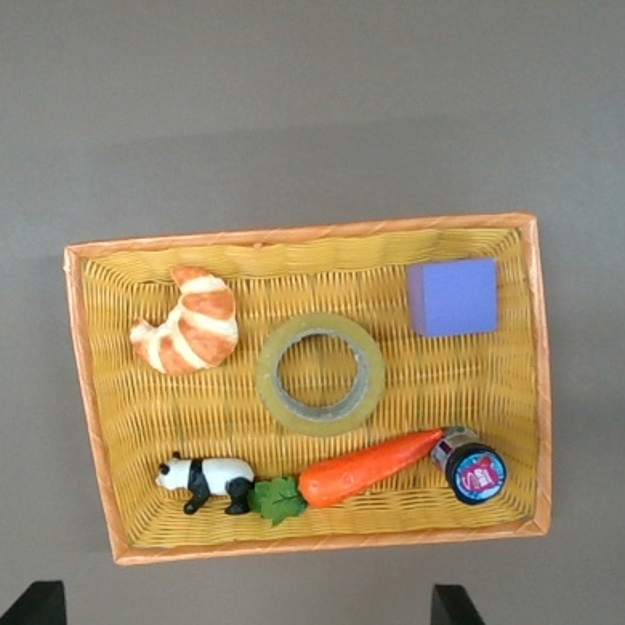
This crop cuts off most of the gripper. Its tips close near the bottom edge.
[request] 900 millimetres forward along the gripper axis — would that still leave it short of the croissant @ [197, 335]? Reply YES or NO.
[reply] NO
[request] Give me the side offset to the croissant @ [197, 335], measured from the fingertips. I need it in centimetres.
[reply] Left: 6.7 centimetres
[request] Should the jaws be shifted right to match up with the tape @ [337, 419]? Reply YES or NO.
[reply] YES
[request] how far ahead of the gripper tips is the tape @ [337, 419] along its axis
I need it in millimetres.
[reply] 391 millimetres
